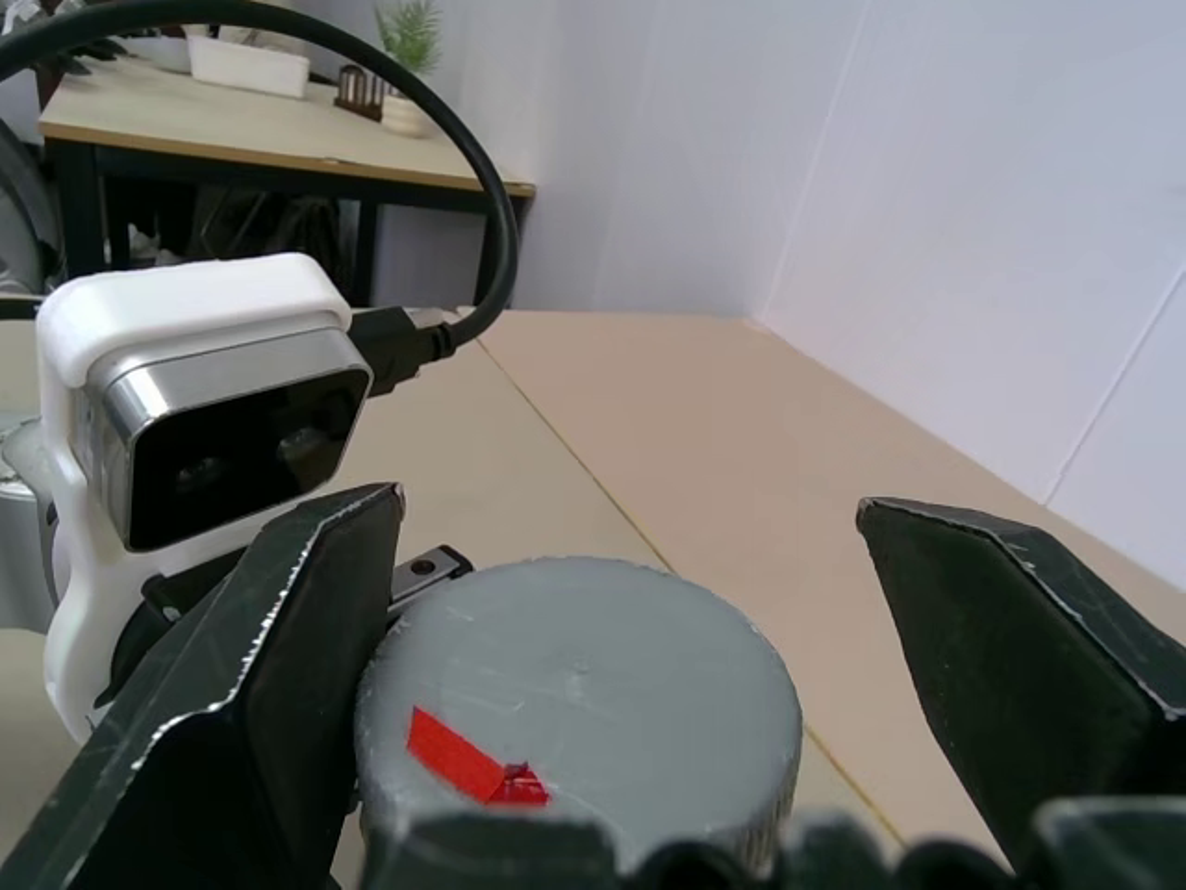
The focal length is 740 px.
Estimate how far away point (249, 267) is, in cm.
12.6
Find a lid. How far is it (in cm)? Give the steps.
Position in the image: (573, 714)
Edges: (368, 672), (801, 743)
Apparent size = √((801 − 368)² + (743 − 672)²) = 439 px
True size ≈ 4.7 cm
Distance from the camera = focal length × true size ÷ apparent size = 740 × 4.7 ÷ 439 = 7.9 cm
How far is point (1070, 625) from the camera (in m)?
0.064
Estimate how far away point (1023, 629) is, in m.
0.069
